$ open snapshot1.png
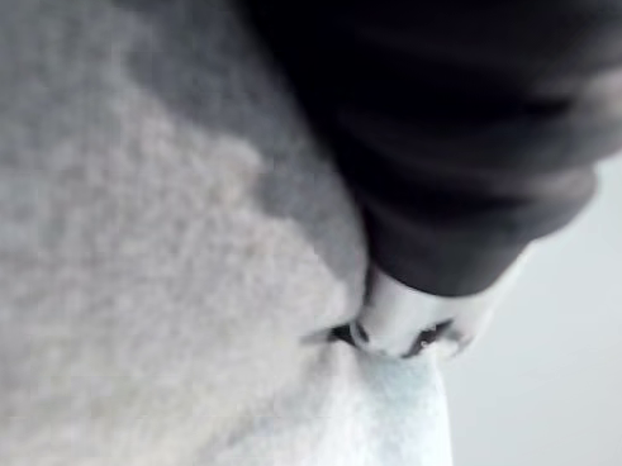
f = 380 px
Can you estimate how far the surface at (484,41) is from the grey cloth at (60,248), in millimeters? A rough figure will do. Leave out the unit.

59

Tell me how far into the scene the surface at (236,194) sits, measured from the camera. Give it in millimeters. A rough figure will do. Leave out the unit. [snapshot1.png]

64

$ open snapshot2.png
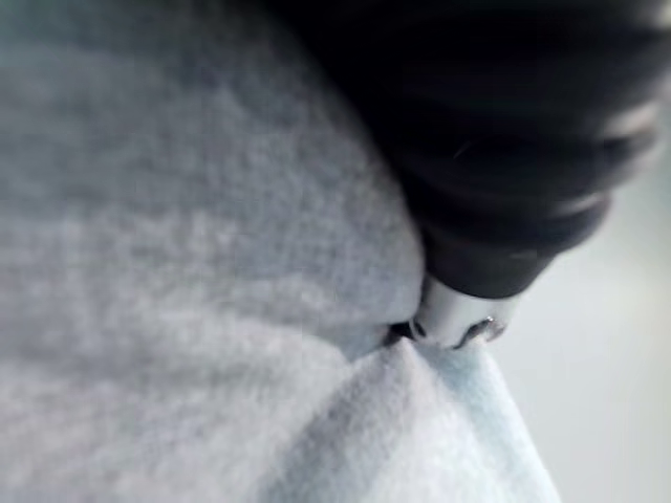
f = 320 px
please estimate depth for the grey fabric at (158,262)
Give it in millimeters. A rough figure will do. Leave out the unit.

53

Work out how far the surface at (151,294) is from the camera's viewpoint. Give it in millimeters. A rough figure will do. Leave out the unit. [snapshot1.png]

59

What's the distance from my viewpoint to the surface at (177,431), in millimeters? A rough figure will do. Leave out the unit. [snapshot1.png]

69

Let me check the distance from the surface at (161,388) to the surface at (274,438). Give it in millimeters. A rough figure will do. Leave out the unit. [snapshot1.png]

33

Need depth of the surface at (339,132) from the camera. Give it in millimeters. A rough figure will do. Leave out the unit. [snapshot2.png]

64

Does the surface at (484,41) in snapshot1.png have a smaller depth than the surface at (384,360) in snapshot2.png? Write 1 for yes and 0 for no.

1

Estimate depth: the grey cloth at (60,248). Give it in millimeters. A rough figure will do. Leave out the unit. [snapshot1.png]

50

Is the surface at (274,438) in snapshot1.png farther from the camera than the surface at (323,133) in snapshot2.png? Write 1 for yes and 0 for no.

1

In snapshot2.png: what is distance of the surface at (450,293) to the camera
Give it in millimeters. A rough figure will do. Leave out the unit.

76

